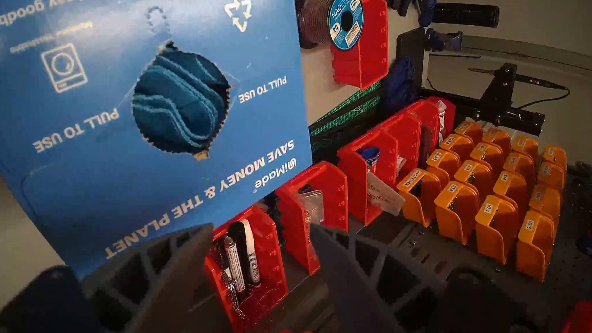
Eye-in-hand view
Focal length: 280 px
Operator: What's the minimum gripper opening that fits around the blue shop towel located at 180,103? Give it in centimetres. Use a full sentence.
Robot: Side to side, the width of the blue shop towel located at 180,103 is about 5.3 cm.
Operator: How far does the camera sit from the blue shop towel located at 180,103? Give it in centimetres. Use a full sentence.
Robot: From the viewpoint of this photo, the blue shop towel located at 180,103 is 15.0 cm away.
